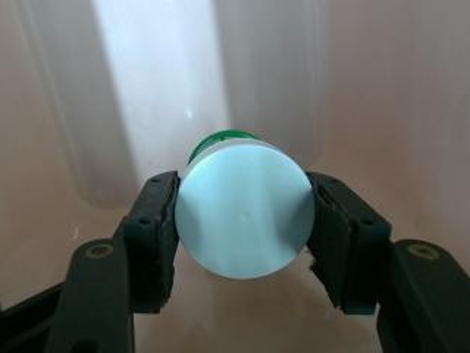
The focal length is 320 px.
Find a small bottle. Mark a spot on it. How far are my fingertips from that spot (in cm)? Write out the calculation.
Where the fingertips would meet: pixel (237, 194), depth: about 11.2 cm
Small bottle: pixel (244, 211), depth: about 7.5 cm
Forward = object depth - fingertip depth = 7.5 - 11.2 = -3.7 cm
Right of the fingertips: about -0.1 cm
Down from the fingertips: about 0.2 cm
Total distance = sqrt(forward^2 + right^2 + down^2) = sqrt((-3.7)^2 + (-0.1)^2 + 0.2^2) = 3.7 cm
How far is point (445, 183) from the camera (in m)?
0.203
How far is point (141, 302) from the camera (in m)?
0.073
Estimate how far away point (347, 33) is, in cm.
16.4
